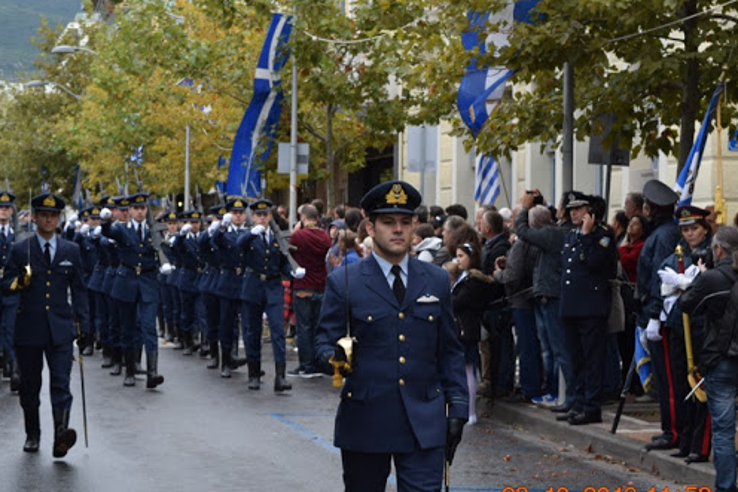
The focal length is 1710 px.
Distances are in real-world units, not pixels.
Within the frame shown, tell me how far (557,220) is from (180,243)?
8.26 m

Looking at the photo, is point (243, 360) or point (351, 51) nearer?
point (243, 360)

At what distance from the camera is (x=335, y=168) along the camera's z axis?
47502mm

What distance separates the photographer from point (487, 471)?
1236cm

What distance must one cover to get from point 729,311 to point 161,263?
34.1 ft

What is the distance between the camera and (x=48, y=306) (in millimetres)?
12795

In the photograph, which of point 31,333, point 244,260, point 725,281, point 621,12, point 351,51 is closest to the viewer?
point 725,281

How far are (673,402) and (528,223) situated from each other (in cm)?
341

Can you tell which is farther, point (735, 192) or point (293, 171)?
point (293, 171)

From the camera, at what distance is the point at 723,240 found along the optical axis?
10682mm

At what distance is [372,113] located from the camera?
31.4 meters

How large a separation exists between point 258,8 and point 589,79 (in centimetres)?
1506

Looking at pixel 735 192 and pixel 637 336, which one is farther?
pixel 735 192

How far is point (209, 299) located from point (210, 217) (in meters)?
3.49

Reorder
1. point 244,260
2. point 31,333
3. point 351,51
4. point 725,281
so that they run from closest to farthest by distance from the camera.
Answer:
point 725,281 < point 31,333 < point 244,260 < point 351,51

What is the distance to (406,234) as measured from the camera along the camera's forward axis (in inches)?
301

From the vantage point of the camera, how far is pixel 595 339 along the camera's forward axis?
14.7 meters

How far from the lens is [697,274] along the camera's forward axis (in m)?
11.3

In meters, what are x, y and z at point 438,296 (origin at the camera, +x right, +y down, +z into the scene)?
(0.31, 0.22, 7.62)

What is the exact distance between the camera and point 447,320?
7.68 meters

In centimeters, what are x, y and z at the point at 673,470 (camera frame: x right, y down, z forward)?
(213, 158, 1211)

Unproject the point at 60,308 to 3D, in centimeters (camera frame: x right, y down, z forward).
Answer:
(-232, 47, 1284)

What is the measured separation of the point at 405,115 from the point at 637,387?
1467 cm
